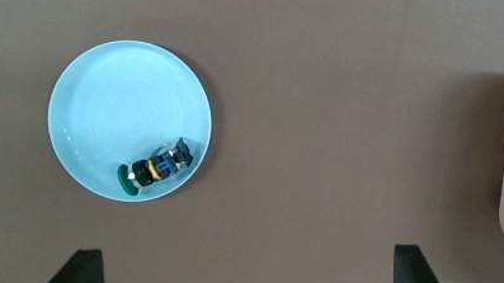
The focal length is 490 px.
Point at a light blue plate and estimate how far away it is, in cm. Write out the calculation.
Location: (125, 98)
Edge pixels: (48, 121), (211, 121)
Apparent span = 211 - 48 = 163 px
Physical span: about 18.6 cm
Distance = focal length * physical span / apparent span = 490 * 18.6 / 163 = 55.9 cm
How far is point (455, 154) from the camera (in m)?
0.573
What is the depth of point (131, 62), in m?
0.564
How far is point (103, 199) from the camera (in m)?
0.581
